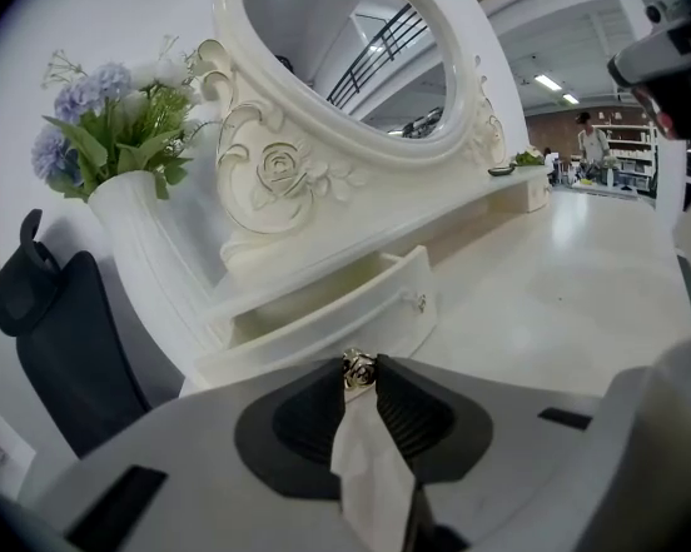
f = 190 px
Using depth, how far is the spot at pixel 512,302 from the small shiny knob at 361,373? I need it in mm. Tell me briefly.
Just about 178 mm.

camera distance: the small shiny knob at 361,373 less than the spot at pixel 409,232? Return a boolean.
True

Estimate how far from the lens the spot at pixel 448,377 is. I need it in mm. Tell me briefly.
75 mm.

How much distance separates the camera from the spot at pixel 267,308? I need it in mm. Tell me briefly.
149 mm.

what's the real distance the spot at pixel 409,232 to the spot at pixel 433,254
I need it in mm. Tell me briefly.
Estimated: 134 mm.

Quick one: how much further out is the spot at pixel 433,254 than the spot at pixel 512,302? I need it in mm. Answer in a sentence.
My estimate is 120 mm.

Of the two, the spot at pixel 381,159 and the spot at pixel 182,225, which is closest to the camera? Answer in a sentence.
It's the spot at pixel 182,225.

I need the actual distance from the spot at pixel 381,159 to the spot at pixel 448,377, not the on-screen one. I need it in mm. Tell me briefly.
Estimated: 286 mm.

